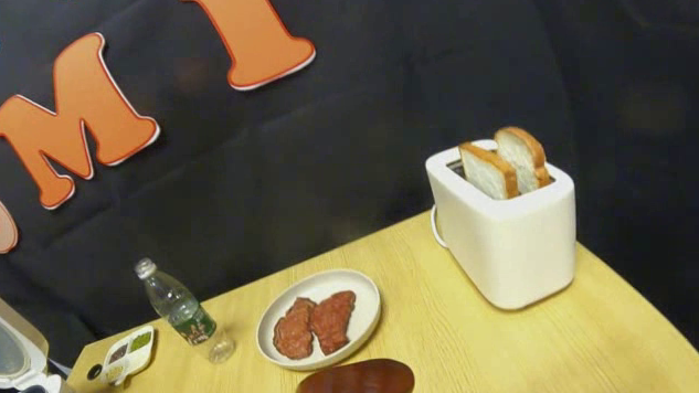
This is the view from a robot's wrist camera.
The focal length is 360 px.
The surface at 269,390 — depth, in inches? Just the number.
15.5
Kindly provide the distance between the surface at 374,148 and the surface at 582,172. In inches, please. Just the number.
19.2
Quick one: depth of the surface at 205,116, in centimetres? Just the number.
57.8
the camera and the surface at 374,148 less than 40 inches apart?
Yes
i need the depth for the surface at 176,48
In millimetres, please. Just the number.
514
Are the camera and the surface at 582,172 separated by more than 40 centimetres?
Yes
